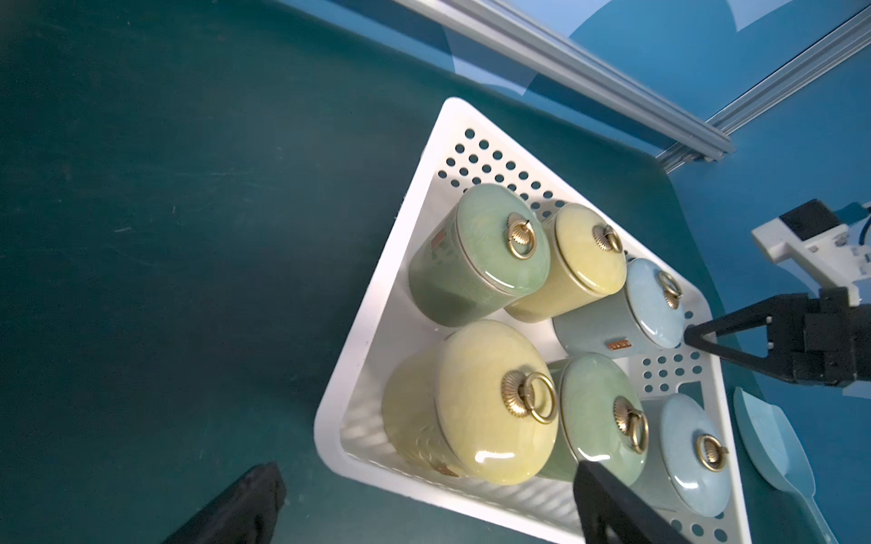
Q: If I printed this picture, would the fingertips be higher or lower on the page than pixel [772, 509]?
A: higher
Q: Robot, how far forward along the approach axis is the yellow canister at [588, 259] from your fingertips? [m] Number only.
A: 0.146
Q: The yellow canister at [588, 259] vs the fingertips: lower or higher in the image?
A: higher
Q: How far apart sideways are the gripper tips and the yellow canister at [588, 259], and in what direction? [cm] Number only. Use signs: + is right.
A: 11.4
